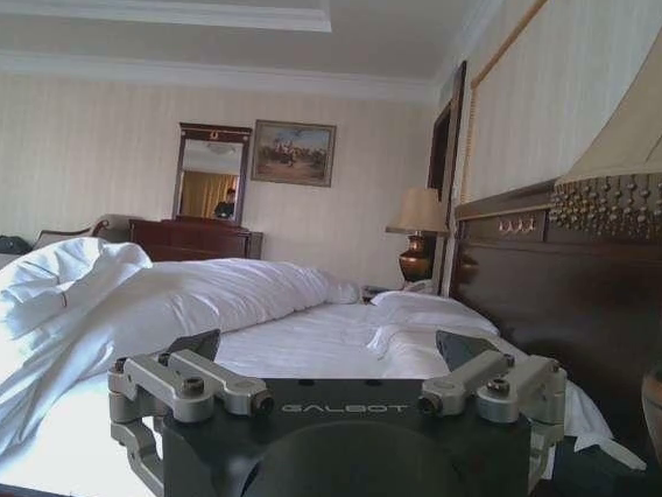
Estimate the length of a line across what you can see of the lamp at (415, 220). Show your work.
Real size ≈ 50.9 cm
Opposite edges: (405, 192), (431, 265)
Apparent size = √((431 − 405)² + (265 − 192)²) = 77 px
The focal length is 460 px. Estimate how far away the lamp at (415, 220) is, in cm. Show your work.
Distance = focal length × real size / apparent size = 460 × 50.9 / 77 = 304.1 cm
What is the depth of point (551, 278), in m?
1.335
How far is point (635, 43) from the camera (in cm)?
108.5
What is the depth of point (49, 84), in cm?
470.4
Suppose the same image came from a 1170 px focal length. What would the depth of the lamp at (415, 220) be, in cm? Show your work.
Distance = focal length × real size / apparent size = 1170 × 50.9 / 77 = 773.4 cm
